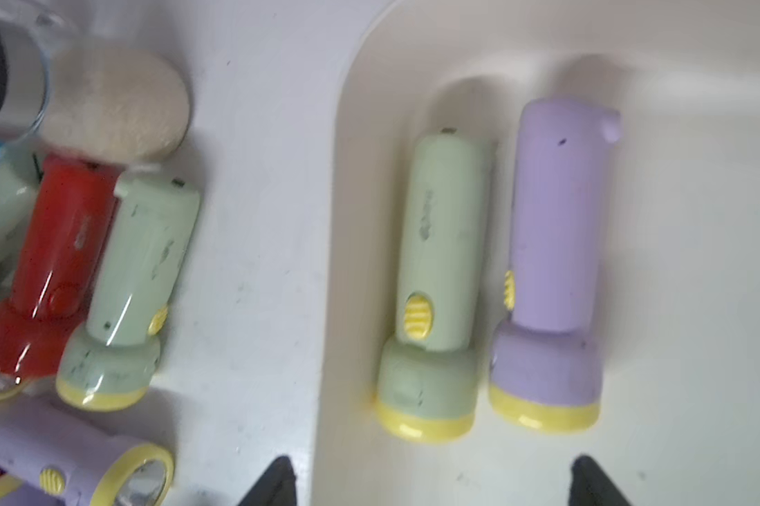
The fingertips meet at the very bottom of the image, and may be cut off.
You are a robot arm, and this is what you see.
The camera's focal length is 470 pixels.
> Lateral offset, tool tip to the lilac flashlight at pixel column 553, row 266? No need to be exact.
About 5 cm right, I think.
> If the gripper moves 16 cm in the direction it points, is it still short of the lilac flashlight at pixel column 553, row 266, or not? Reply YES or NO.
NO
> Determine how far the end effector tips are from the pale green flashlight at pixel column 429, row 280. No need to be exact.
Around 10 cm, I'd say.
